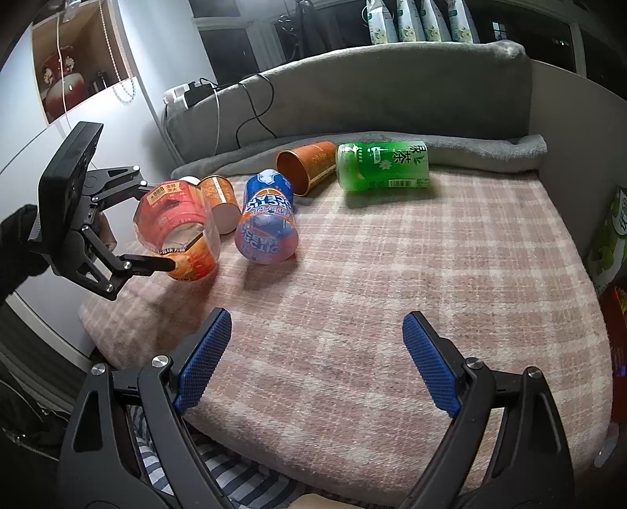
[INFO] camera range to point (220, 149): 53 cm
